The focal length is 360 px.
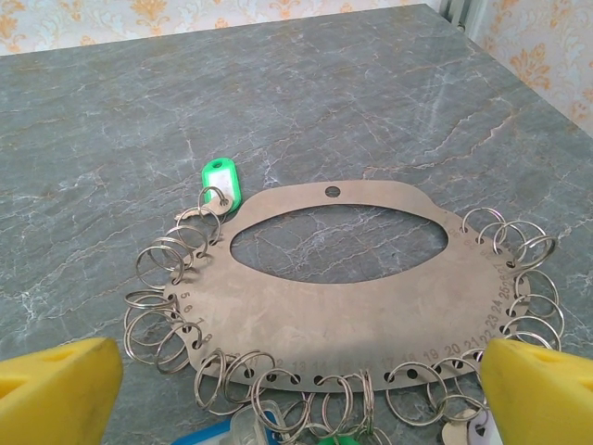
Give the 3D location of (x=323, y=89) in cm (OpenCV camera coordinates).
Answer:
(1.9, -10.7, 29.8)

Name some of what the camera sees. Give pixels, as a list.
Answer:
- keyring (371,306)

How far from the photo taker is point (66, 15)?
14.16 inches

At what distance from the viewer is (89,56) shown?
0.352m

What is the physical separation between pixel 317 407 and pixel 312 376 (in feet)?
0.039

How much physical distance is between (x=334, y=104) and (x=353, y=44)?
0.350 feet

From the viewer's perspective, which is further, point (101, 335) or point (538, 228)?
point (538, 228)

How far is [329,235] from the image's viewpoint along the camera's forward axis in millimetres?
200

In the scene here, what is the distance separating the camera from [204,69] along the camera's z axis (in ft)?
1.068

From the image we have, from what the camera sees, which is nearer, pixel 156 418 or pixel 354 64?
pixel 156 418

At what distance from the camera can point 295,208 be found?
0.212 m

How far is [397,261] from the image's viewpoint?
18.8cm

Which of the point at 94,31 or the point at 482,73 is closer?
the point at 482,73

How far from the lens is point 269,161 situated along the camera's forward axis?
0.241 meters

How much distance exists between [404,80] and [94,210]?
25.6cm

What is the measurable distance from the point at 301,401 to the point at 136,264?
0.106m

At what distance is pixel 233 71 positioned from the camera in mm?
321

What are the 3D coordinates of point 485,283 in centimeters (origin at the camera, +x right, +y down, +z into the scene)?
(9.1, 3.1, 17.8)
